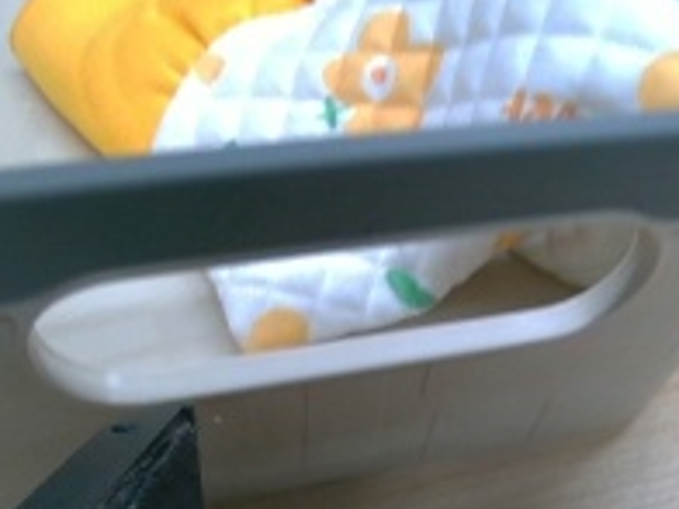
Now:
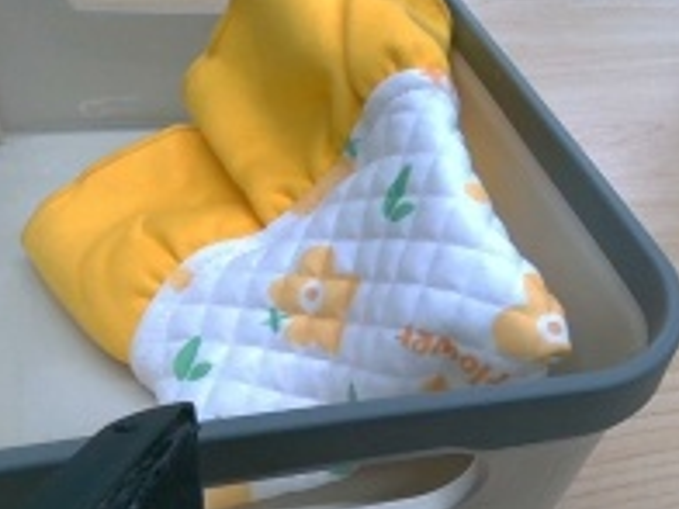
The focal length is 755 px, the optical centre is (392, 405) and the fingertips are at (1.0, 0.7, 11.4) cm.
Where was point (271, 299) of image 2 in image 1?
[327, 86]
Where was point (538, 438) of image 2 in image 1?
out of view
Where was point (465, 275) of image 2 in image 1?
[602, 11]
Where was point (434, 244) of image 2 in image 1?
out of view
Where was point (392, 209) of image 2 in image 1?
out of view
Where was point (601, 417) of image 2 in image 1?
out of view
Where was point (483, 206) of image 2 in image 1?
out of view
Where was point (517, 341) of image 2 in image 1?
[674, 101]
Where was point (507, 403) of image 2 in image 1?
out of view
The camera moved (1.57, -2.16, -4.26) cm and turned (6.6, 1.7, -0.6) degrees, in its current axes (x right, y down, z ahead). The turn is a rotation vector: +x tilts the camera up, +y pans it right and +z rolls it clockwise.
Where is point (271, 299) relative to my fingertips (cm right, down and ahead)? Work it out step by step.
Same point in image 1: (327, 86)
Lens distortion: small
Without the rotation = (327, 86) rotated by (-6.6, -1.7, 0.6) degrees = (310, 183)
Disparity in y = 183 - 299 = -116 px
Pixels from centre = 183 - 405 = -222 px
Depth = (focal length * move down - pixels from centre * move ahead) / disparity = (755 * (-2.16) - (-222) * (-4.26)) / (-116) = (-1630.8 - 945.72) / (-116) = -2576.52 / (-116) = 22.2 cm
Right of the camera = (x - centre x) * depth / focal length = (271 - 392) * 22.2 / 755 = -3.6 cm
Down from the camera = (y - centre y) * depth / focal length = (299 - 405) * 22.2 / 755 = -3.1 cm
From the fingertips = (right, down, depth) - fingertips = (-3.6, -3.1, 22.2) - (1.0, 0.7, 11.4) = (-4.6, -3.8, 10.8) cm
Between the fingers? no
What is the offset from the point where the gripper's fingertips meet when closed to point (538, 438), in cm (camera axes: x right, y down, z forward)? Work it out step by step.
Same point in image 1: out of view, so can't triangulate
Estimated depth ≈ 14.8 cm
Right of the camera = (x - centre x) * depth / focal length = (538 - 392) * 14.8 / 755 = 2.9 cm
Down from the camera = (y - centre y) * depth / focal length = (438 - 405) * 14.8 / 755 = 0.6 cm
From the fingertips = (right, down, depth) - fingertips = (2.9, 0.6, 14.8) - (1.0, 0.7, 11.4) = (1.9, -0.1, 3.4) cm
Between the fingers? no
